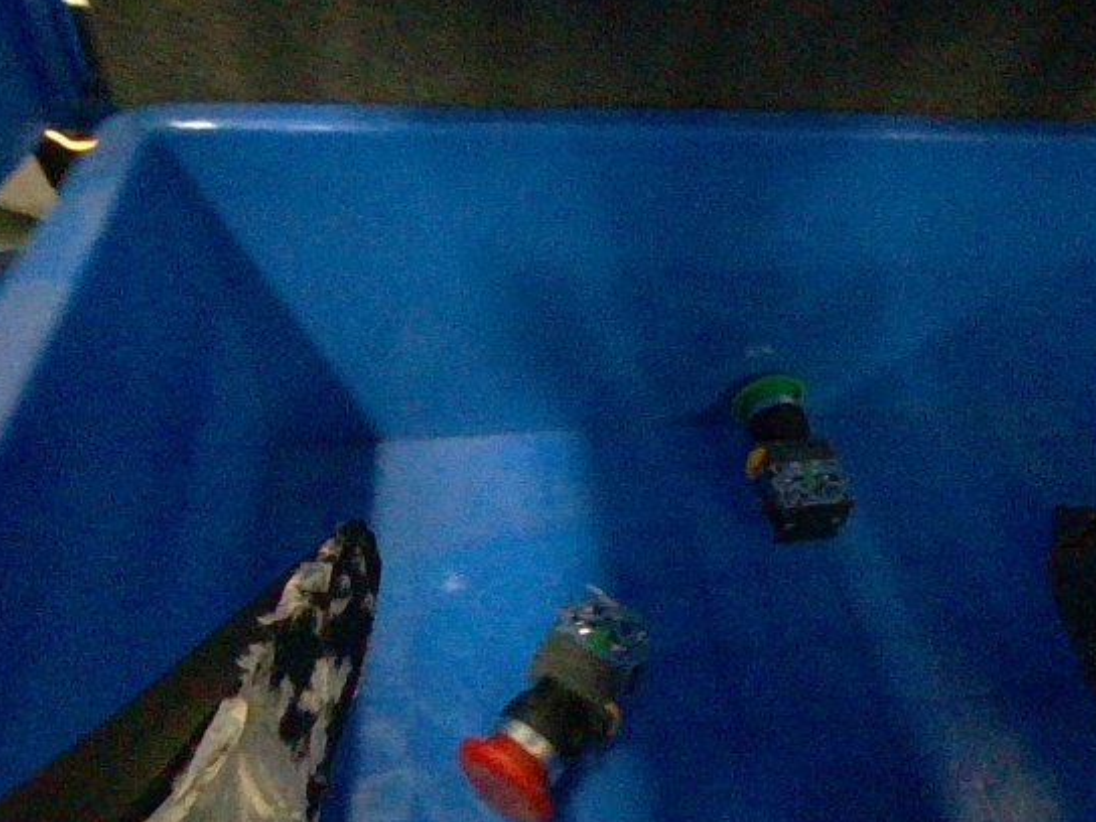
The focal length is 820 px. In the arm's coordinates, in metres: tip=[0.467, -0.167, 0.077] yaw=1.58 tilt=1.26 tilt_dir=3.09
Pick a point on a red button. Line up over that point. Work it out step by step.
Red button: pixel (534, 730)
Where the gripper would land: below the image
Error right in the image ~ -0.019 m
Error up in the image ~ 0.034 m
Image right, in the arm's axes = (cos(yaw), sin(yaw)) = (cos(1.58), sin(1.58)) = (-0.009, 1.000)
Image up, in the arm's axes = (-sin(yaw), cos(yaw)) = (-1.000, -0.009)
Move = error right * image right + error up * image up = -0.019 * (-0.009, 1.000) + 0.034 * (-1.000, -0.009) = (-0.034, -0.019) m
Goal = tip + move = (0.467, -0.167) + (-0.034, -0.019) = (0.433, -0.186) m
Distance to move = sqrt((-0.034)**2 + (-0.019)**2) = 0.039 m
Lined up already (within 0.02 m)? 0.039 >= 0.02, so no
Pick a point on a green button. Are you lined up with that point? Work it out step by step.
Green button: pixel (790, 458)
Where the gripper would land: below the image
Error right in the image ~ 0.084 m
Error up in the image ~ 0.153 m
Image right, in the arm's axes = (cos(yaw), sin(yaw)) = (cos(1.58), sin(1.58)) = (-0.009, 1.000)
Image up, in the arm's axes = (-sin(yaw), cos(yaw)) = (-1.000, -0.009)
Move = error right * image right + error up * image up = 0.084 * (-0.009, 1.000) + 0.153 * (-1.000, -0.009) = (-0.154, 0.083) m
Goal = tip + move = (0.467, -0.167) + (-0.154, 0.083) = (0.313, -0.084) m
Distance to move = sqrt((-0.154)**2 + 0.083**2) = 0.175 m
Lined up (within 0.02 m)? 0.175 >= 0.02, so no
